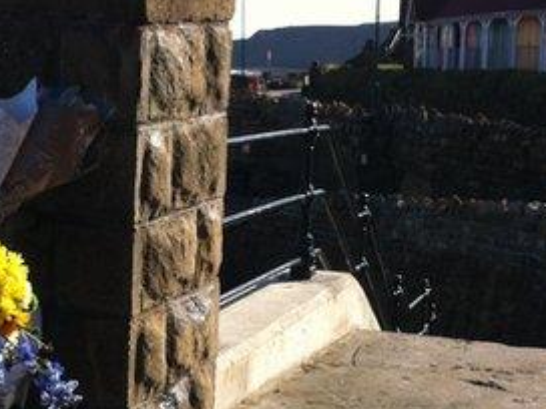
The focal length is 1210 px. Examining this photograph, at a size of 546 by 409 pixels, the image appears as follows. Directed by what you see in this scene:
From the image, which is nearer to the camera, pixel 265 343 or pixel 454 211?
pixel 265 343

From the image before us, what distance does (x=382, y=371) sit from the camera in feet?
19.3

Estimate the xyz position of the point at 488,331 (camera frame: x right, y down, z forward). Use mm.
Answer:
(3414, 2017, 19324)

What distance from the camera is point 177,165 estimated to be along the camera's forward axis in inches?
135

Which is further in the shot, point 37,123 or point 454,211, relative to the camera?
point 454,211

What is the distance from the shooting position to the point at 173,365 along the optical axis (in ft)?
11.6

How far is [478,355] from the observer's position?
20.9 feet

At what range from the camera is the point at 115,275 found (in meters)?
3.23

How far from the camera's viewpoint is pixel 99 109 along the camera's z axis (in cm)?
311

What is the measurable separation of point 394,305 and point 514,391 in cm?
1026

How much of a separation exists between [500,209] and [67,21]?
16713 millimetres

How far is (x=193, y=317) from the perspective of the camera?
3633mm

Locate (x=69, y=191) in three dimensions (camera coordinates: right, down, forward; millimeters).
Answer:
(-546, -35, 3226)

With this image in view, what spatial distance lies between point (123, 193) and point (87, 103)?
0.85ft

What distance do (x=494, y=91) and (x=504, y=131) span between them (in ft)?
33.8

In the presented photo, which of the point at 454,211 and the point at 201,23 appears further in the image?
the point at 454,211

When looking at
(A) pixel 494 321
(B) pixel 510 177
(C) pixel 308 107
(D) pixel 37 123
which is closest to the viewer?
(D) pixel 37 123

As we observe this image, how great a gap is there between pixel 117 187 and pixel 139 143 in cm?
13

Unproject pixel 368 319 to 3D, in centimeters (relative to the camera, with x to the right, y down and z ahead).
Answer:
(55, 66, 698)

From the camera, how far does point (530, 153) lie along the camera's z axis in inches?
996

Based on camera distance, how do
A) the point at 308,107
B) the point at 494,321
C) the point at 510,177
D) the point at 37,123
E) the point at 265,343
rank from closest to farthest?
the point at 37,123 → the point at 265,343 → the point at 308,107 → the point at 494,321 → the point at 510,177

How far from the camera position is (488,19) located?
4564cm

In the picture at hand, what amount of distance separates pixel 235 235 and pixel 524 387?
64.3 feet
